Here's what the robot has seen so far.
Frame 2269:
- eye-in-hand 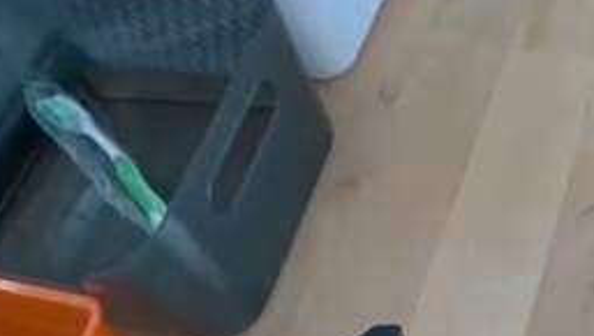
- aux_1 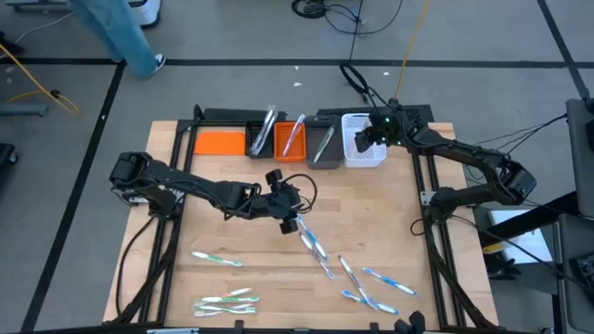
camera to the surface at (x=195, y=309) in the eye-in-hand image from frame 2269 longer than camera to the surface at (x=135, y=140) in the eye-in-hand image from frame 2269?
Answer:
no
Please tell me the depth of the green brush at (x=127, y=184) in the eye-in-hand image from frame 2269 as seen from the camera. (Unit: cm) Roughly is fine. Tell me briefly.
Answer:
Looks like 38 cm.
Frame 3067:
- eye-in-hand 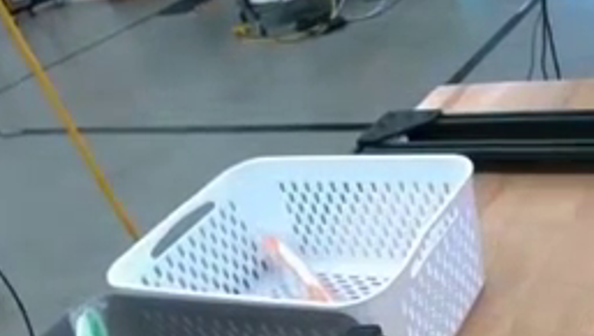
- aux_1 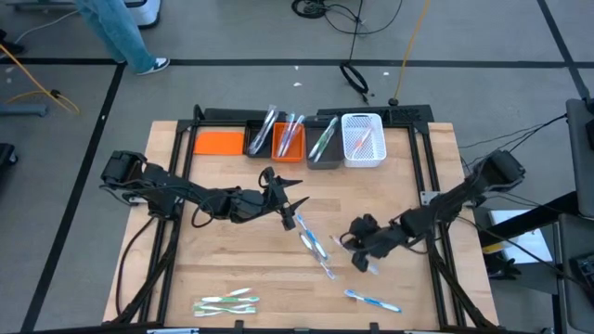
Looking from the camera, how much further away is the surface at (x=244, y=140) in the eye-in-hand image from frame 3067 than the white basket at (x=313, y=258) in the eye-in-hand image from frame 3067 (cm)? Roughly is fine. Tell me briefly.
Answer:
Around 277 cm, I think.
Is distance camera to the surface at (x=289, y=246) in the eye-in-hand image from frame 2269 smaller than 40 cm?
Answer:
yes
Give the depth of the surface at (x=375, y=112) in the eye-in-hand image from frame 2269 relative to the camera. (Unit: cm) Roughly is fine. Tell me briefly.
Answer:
36 cm from the camera.
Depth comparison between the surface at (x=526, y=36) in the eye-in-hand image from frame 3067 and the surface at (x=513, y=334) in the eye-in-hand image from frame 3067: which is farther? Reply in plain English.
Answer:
The surface at (x=526, y=36) in the eye-in-hand image from frame 3067, by depth.
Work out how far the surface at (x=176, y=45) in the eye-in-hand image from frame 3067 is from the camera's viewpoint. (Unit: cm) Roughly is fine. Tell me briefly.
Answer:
Roughly 516 cm.
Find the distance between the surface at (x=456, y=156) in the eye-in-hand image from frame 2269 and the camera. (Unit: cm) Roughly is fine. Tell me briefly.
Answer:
Approximately 33 cm.
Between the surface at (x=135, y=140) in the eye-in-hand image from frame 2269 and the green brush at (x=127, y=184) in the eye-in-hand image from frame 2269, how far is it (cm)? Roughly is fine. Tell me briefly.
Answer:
Somewhere around 5 cm.
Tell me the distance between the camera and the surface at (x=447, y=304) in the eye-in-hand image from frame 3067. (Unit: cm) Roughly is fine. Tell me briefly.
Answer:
Somewhere near 42 cm.
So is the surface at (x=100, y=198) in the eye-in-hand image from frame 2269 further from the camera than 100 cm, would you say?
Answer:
no
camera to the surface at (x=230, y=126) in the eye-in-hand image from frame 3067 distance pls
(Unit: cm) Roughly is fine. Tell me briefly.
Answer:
About 353 cm.
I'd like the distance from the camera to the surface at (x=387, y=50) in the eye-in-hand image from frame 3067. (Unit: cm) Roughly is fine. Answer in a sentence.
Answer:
I'd estimate 379 cm.
